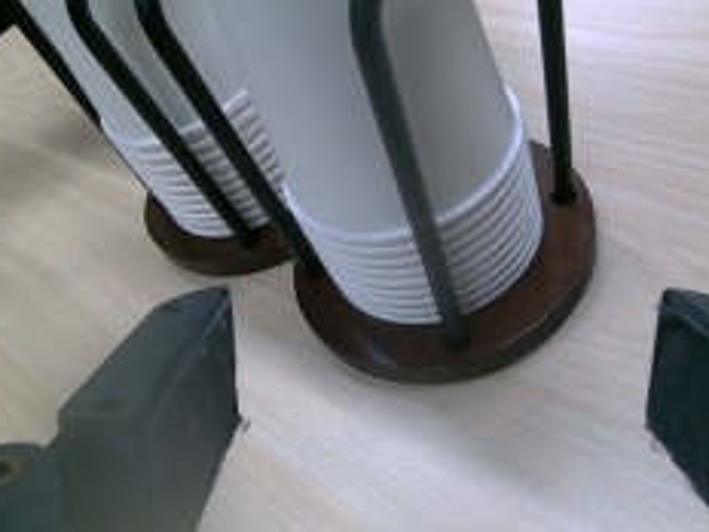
The depth of the point at (191, 383) is 85 millimeters.
The vector from the point at (191, 383) to the point at (270, 502) has a length of 133 millimeters.
The estimated depth of the point at (19, 389) from the camera is 277 millimeters.
Subtracting the depth of the point at (50, 475) from that of the point at (288, 432) gives 154 millimeters.
Measured in 3D, the distance from the point at (536, 496) to the point at (50, 475) is 145 millimeters.
The point at (270, 502) lies at roughly 204 millimeters from the camera.
